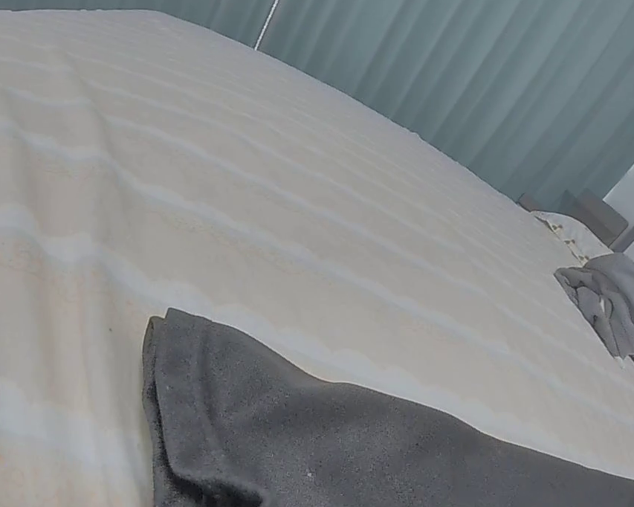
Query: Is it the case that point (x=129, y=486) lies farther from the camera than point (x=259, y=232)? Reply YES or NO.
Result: NO
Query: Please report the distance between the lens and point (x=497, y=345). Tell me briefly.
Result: Point (x=497, y=345) has a depth from the camera of 29.4 centimeters.
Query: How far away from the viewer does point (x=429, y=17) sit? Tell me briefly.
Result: In this image, the depth of point (x=429, y=17) is roughly 136.9 centimeters.
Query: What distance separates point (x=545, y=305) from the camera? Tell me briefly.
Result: The distance from the camera to point (x=545, y=305) is 48.8 centimeters.
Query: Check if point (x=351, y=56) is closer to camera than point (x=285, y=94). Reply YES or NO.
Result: NO
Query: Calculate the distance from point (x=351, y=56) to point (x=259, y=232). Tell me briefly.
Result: Between point (x=351, y=56) and point (x=259, y=232), the distance is 140.6 centimeters.
